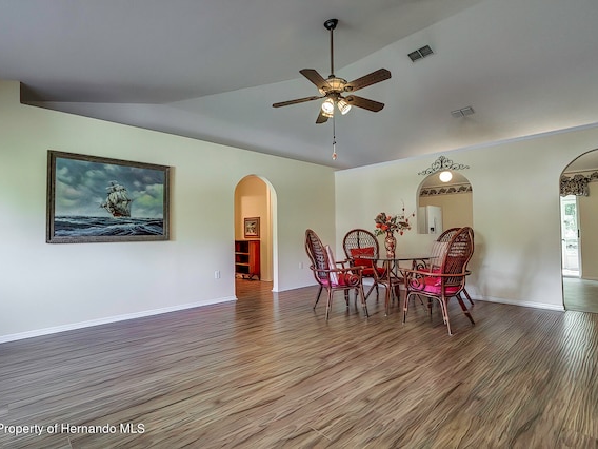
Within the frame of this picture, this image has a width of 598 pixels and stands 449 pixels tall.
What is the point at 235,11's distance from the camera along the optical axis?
2668mm

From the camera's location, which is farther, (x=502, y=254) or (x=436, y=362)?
(x=502, y=254)

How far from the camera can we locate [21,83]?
3.47 meters

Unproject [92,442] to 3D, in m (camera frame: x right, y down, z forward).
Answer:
(-1.19, 1.25, 1.77)

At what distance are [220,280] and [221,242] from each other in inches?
25.6

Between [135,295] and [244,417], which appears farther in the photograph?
[135,295]

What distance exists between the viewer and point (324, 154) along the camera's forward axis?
774cm

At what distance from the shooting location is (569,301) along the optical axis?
5217 millimetres

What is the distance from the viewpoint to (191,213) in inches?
196

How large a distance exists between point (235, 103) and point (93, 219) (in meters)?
2.88

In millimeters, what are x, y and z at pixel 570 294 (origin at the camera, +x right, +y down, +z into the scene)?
(4865, 1260, 5796)

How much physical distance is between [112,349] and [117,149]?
2.60 meters

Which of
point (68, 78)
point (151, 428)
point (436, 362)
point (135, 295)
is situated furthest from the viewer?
point (135, 295)

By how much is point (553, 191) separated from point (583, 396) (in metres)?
3.48

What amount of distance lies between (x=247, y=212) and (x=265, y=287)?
7.25ft

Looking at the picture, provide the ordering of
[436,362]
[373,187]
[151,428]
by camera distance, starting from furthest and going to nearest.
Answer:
[373,187] → [436,362] → [151,428]

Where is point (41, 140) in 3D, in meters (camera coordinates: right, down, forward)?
(-3.03, -0.98, 3.60)

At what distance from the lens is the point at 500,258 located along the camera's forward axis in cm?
523

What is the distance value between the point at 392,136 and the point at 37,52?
19.7 feet

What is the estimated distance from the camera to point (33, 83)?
11.5 ft

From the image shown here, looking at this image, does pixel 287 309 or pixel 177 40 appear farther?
pixel 287 309

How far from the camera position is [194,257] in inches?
197

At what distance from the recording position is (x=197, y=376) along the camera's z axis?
2572mm
